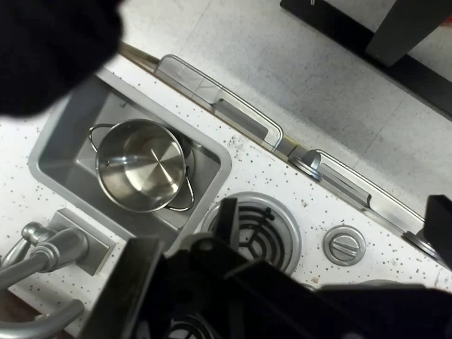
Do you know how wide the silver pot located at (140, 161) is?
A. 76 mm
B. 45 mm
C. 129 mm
C
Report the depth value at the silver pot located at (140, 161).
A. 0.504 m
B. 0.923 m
A
